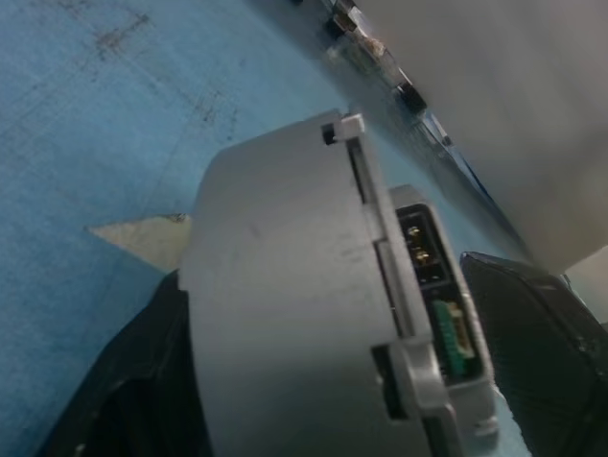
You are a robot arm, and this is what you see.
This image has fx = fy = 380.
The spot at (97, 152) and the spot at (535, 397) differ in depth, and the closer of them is the spot at (535, 397).
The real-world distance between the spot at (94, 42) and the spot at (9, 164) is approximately 80 millimeters.
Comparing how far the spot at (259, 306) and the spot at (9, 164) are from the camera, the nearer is the spot at (259, 306).
